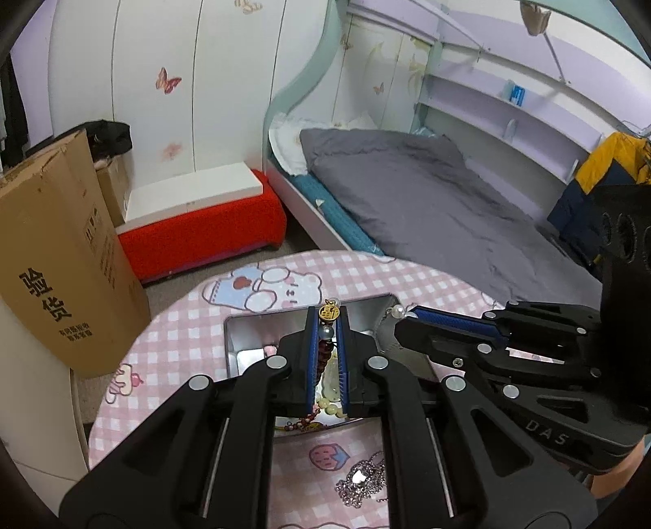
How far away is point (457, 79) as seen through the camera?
1.244 m

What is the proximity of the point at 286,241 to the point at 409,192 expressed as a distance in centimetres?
71.9

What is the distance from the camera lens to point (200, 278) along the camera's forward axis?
3.587 ft

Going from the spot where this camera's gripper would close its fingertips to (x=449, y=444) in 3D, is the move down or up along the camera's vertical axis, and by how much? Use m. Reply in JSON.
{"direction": "down", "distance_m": 0.016}

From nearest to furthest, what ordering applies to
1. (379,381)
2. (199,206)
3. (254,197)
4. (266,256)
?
(379,381) → (199,206) → (254,197) → (266,256)

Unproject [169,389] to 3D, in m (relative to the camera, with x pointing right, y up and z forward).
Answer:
(-0.143, -0.126, 0.169)

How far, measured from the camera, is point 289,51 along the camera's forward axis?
0.943 m

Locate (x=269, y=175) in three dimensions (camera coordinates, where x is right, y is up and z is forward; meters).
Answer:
(-0.310, 0.397, 1.272)

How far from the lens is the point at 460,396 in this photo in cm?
5.7

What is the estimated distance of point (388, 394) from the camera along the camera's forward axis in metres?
0.063

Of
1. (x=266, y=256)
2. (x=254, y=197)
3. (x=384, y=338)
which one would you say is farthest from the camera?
(x=266, y=256)

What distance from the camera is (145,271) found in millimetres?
891

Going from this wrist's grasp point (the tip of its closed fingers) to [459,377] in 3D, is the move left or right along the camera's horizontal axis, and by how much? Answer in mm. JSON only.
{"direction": "right", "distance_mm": 43}

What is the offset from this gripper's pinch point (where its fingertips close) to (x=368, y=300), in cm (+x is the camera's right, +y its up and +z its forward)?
(3.4, -0.6, 7.4)

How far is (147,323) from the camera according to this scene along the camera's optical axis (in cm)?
80.4

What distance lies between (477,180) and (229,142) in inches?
54.69

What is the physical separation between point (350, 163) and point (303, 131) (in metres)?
0.301

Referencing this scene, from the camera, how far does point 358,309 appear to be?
209mm

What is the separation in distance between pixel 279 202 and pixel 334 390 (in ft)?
3.308

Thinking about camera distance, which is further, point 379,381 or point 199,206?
point 199,206

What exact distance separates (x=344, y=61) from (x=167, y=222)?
48.04 inches

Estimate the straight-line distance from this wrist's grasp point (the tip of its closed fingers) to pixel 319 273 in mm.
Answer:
170

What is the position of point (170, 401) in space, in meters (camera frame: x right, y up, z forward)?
(-0.046, -0.044, 0.053)

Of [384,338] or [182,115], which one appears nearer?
[384,338]

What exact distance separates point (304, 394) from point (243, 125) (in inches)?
51.58

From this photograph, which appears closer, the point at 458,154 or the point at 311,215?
the point at 311,215

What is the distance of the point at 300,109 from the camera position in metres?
1.200
